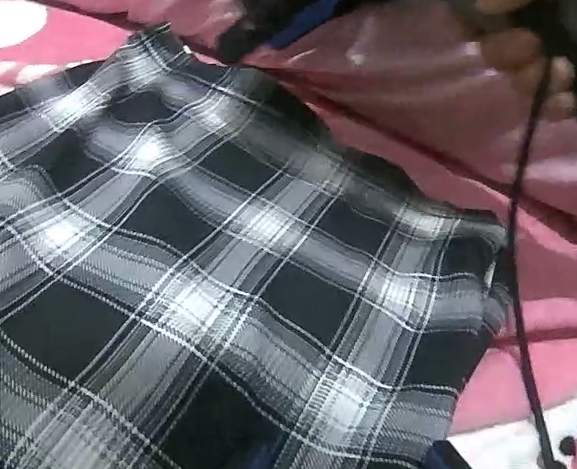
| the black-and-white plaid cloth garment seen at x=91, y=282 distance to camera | 176mm |
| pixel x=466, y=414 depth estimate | 186mm |
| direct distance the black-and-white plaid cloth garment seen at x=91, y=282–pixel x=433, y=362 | 118mm |
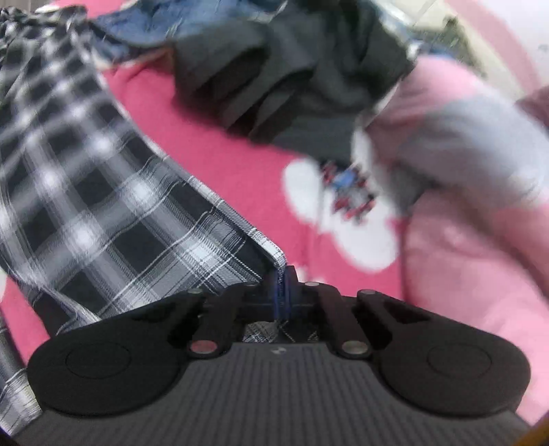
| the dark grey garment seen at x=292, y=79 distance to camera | 187mm |
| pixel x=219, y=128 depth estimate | 211mm |
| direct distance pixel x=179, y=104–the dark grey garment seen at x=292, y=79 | 102mm |
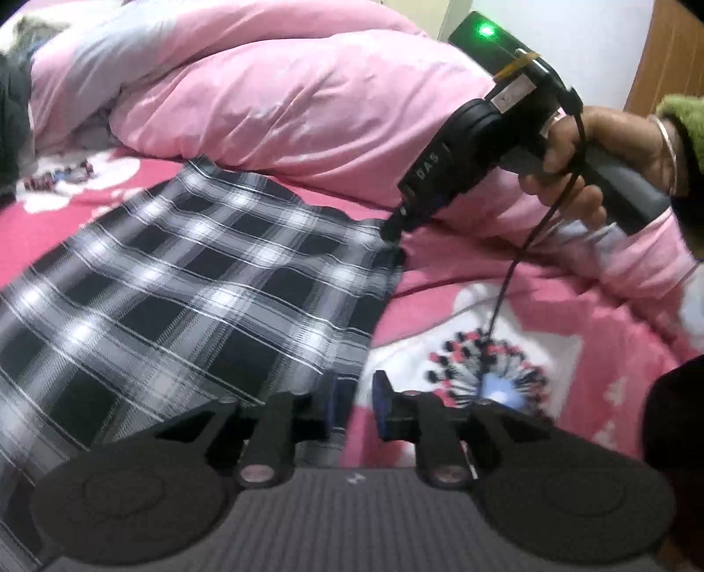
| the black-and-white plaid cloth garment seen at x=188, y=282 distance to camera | 178mm |
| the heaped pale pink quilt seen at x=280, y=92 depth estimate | 272mm |
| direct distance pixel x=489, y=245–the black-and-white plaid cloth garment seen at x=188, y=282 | 276mm |
